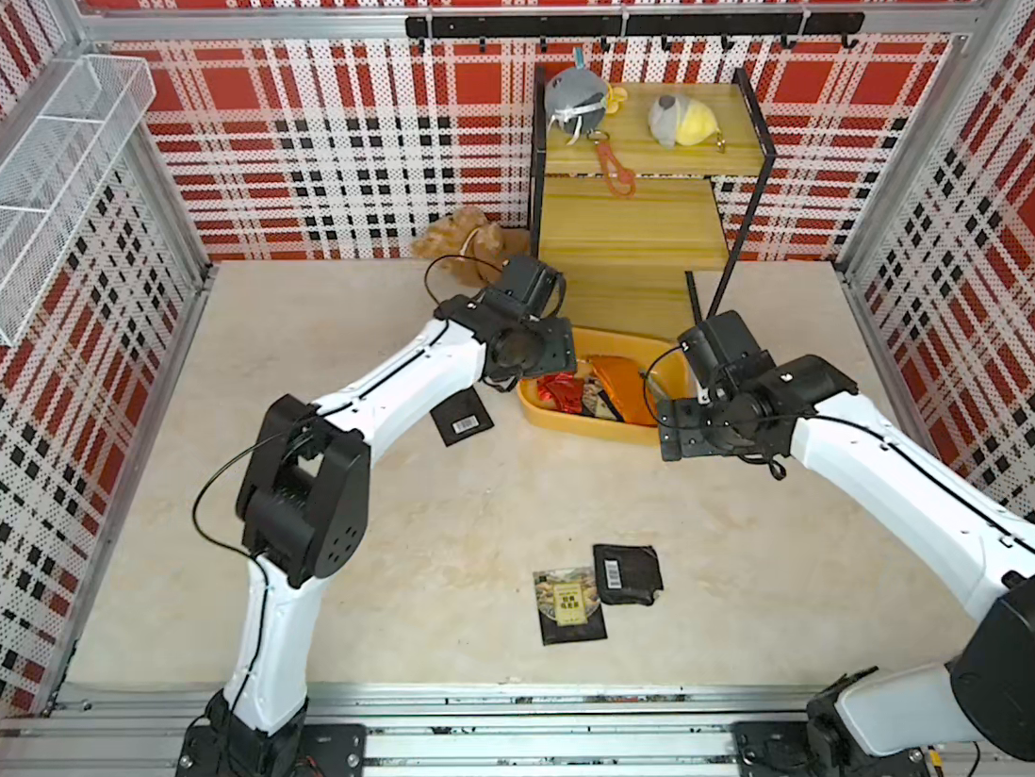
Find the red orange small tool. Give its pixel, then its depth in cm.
(620, 180), 86.2 cm
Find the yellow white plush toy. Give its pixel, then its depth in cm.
(675, 121), 86.6 cm
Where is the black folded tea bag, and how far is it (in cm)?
(626, 573), 88.5 cm
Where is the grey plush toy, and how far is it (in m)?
(575, 96), 0.870 m
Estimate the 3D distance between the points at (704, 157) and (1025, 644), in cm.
63.2
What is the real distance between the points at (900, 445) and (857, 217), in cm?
81.6
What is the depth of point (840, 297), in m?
1.206
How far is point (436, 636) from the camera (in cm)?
84.4
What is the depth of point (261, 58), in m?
0.978
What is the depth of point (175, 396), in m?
1.074
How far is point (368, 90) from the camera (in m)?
1.023
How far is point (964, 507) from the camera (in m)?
0.473
